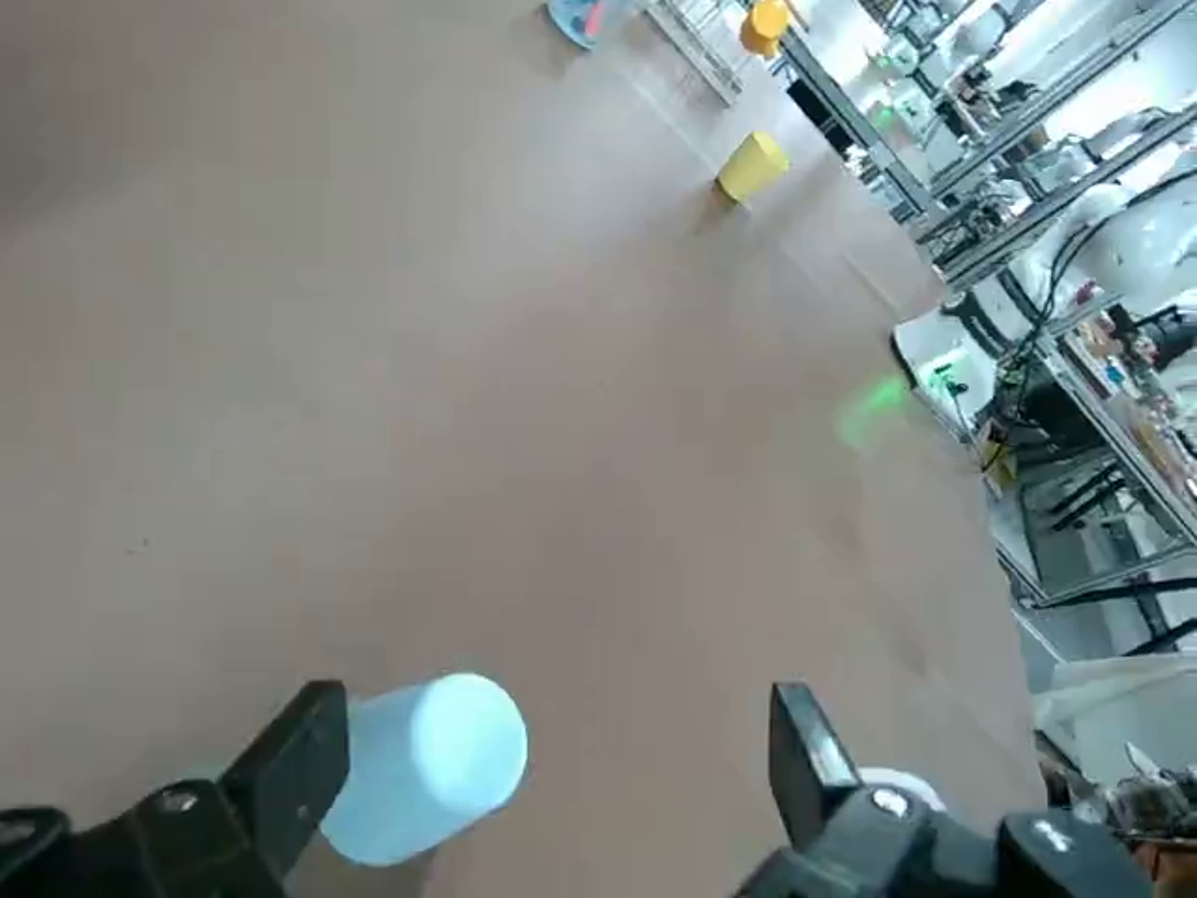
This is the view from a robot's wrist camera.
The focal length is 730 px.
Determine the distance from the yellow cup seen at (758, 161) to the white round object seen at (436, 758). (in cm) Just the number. 97
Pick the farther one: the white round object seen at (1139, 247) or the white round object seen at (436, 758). white round object seen at (1139, 247)
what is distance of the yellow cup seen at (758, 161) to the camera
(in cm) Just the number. 104
